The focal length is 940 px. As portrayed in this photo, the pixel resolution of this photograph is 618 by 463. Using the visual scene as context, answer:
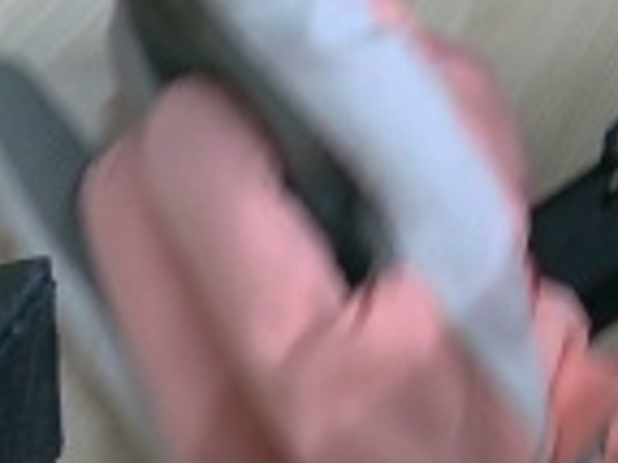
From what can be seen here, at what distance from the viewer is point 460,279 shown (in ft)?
0.466

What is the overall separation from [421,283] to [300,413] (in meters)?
0.027

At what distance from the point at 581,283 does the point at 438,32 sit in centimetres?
11.9

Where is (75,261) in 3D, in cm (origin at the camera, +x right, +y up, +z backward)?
(-4.6, -0.6, -18.4)

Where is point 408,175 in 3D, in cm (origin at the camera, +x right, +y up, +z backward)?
(1.5, 0.8, -14.1)

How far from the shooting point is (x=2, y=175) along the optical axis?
7.53 inches

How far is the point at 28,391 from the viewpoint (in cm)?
8.8

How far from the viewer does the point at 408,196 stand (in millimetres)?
141

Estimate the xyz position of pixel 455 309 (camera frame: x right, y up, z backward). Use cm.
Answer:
(2.2, -1.2, -14.2)

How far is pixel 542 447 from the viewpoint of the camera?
0.142 metres

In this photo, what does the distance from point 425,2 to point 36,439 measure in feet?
0.676

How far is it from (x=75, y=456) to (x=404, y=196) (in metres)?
0.086

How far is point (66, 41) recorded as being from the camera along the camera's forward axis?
230mm

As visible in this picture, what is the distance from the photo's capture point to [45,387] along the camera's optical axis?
0.308 ft

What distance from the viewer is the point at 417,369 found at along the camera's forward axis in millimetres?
140

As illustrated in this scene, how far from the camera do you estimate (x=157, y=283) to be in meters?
0.161

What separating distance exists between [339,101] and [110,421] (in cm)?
8.5
